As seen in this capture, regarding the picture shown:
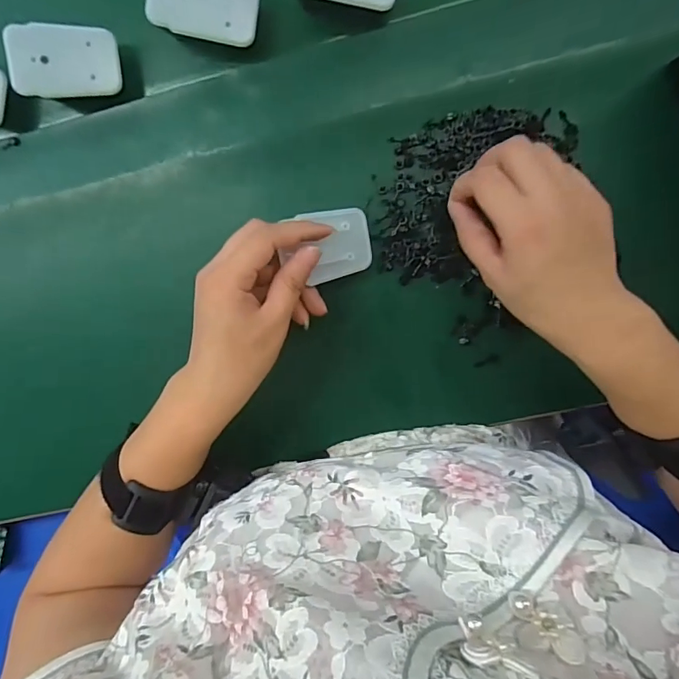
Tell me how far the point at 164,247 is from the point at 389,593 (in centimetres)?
28.0

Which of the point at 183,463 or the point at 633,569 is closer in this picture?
the point at 633,569

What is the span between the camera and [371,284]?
0.344m

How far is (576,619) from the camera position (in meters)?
0.185

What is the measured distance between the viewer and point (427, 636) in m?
0.168

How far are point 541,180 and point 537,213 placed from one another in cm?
2.1

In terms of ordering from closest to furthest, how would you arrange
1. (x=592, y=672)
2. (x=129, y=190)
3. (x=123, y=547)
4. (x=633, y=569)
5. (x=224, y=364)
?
(x=592, y=672) → (x=633, y=569) → (x=224, y=364) → (x=123, y=547) → (x=129, y=190)

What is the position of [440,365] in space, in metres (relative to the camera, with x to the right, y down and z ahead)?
(0.076, 0.019, 0.355)

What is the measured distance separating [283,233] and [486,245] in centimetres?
12.5

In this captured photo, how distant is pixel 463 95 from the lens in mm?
313

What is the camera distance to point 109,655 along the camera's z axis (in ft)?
0.691

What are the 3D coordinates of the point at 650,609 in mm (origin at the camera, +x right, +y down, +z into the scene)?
(119, 103, 187)

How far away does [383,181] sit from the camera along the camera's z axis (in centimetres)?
32.9

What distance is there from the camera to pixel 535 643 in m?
0.176

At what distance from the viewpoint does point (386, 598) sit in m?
0.189

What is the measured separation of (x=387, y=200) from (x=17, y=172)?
280 mm

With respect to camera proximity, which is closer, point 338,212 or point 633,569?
point 633,569

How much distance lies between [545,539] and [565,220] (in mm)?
166

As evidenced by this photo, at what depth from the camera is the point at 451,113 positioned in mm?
315

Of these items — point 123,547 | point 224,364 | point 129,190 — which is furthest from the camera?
point 129,190

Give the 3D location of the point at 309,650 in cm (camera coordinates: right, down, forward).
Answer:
(-1.1, 11.1, 16.9)

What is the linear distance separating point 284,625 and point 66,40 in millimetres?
364

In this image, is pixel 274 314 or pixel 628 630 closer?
pixel 628 630
